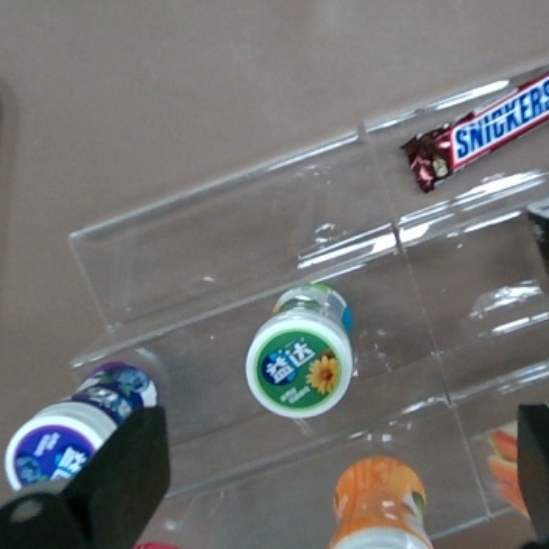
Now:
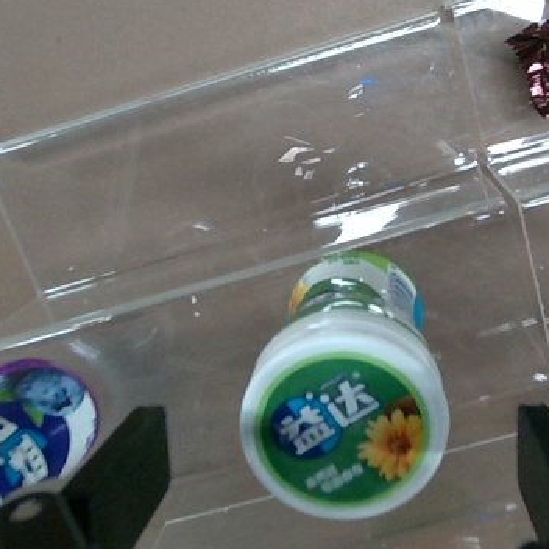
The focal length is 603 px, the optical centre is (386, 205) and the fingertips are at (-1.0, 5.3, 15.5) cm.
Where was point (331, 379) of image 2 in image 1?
[290, 342]
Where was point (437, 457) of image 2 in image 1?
[346, 381]
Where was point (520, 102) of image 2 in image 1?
[412, 184]
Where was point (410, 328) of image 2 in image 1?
[332, 317]
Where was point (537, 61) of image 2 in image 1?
[419, 159]
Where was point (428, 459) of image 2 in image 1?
[342, 381]
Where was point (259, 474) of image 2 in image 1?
[257, 396]
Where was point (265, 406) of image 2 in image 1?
[258, 358]
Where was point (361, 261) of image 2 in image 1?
[311, 288]
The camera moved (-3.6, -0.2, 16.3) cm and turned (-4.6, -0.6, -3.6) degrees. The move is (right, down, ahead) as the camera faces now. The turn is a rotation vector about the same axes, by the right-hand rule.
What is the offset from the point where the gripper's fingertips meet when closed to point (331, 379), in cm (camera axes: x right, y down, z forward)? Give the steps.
Same point in image 1: (290, 342)
Lens distortion: small
Without the rotation = (290, 342) rotated by (4.6, 0.6, 3.6) degrees = (291, 286)
Parallax in y = 286 - 379 = -93 px
Pixels from centre = 286 - 205 = 81 px
Depth = (focal length × move down - pixels from centre × move ahead) / parallax = (603 × (-0.2) - 81 × 16.3) / (-93) = (-120.6 - 1320.3) / (-93) = -1440.9 / (-93) = 15.5 cm
Right of the camera = (x - centre x) × depth / focal length = (331 - 386) × 15.5 / 603 = -1.4 cm
Down from the camera = (y - centre y) × depth / focal length = (379 - 205) × 15.5 / 603 = 4.5 cm
Offset = (right, down, depth) - fingertips = (-1.4, 4.5, 15.5) - (-1.0, 5.3, 15.5) = (-0.4, -0.8, 0.0) cm
Would closing now pinch that exact spot? yes
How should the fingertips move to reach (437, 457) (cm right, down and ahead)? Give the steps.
Same point in image 1: (346, 381)
Lens distortion: small
Without the rotation = (346, 381) rotated by (4.6, 0.6, 3.6) degrees = (344, 327)
Parallax in y = 327 - 457 = -130 px
Pixels from centre = 327 - 205 = 122 px
Depth = (focal length × move down - pixels from centre × move ahead) / parallax = (603 × (-0.2) - 122 × 16.3) / (-130) = (-120.6 - 1988.6) / (-130) = -2109.2 / (-130) = 16.2 cm
Right of the camera = (x - centre x) × depth / focal length = (437 - 386) × 16.2 / 603 = 1.4 cm
Down from the camera = (y - centre y) × depth / focal length = (457 - 205) × 16.2 / 603 = 6.8 cm
Offset = (right, down, depth) - fingertips = (1.4, 6.8, 16.2) - (-1.0, 5.3, 15.5) = (2.4, 1.5, 0.7) cm
Would closing now pinch that exact spot? maybe
